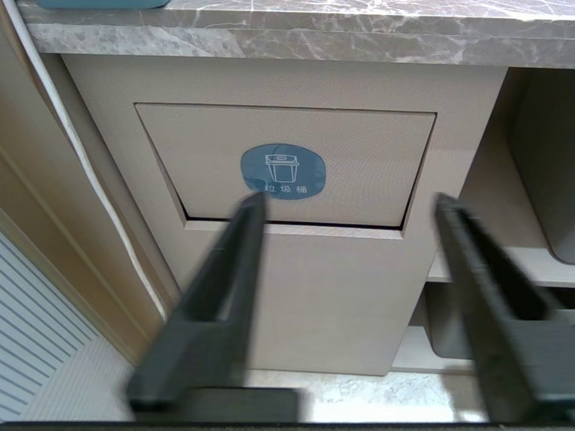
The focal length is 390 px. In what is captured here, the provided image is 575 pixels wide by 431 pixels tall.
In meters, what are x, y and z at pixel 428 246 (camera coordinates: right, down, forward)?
(0.192, 0.042, 0.519)

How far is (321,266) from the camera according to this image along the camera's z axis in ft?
1.915

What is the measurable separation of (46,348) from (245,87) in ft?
1.316

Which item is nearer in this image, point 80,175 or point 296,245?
point 80,175

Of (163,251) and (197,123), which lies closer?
(197,123)

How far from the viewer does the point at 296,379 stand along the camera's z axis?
92.3 cm

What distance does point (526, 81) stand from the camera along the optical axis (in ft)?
2.363

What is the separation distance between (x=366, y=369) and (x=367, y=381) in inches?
2.02

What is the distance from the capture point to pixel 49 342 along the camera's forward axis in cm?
49.9

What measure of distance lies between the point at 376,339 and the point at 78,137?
2.011ft

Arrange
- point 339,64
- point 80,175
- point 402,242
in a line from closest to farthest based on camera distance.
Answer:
point 339,64 → point 80,175 → point 402,242

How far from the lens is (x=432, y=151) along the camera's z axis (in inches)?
15.67

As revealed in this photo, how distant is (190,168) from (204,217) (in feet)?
0.336

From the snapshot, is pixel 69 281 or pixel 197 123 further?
pixel 69 281

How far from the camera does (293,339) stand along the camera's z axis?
0.792m

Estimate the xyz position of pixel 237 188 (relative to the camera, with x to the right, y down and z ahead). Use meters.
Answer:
(-0.061, -0.033, 0.488)

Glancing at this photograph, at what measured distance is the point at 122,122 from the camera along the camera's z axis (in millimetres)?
411

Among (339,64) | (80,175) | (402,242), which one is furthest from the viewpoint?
(402,242)

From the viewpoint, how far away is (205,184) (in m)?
0.487

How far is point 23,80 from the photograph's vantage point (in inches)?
13.11

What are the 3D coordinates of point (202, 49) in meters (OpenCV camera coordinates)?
(-0.065, -0.127, 0.303)

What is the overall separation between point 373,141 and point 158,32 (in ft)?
0.724
